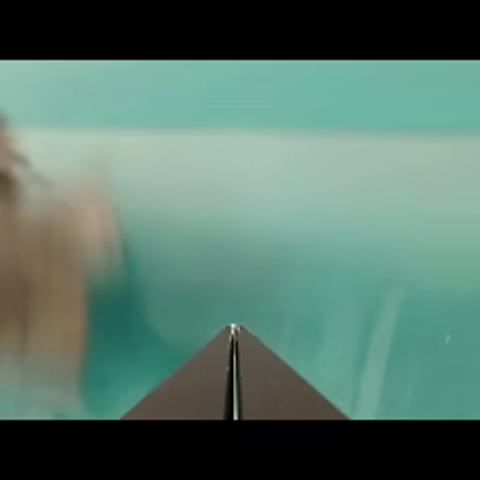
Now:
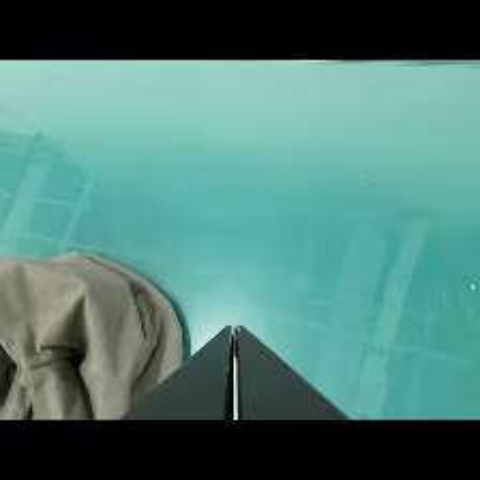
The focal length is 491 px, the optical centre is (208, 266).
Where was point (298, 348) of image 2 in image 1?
hidden
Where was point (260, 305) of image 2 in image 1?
hidden
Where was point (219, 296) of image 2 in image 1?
hidden
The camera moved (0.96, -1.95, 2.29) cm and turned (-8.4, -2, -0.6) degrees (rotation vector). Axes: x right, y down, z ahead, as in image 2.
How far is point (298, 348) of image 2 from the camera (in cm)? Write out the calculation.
In image 1: hidden, so can't triangulate
Depth ≈ 51.5 cm
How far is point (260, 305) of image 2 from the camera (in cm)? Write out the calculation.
In image 1: hidden, so can't triangulate
Depth ≈ 54.2 cm
